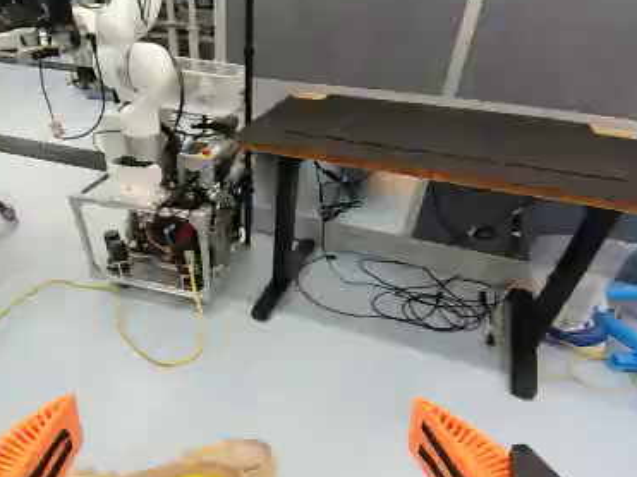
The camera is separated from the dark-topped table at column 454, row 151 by 1.17 metres.
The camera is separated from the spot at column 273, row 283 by 1.58 metres.
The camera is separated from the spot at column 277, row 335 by 1.41 metres.
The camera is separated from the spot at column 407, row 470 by 1.02 metres.
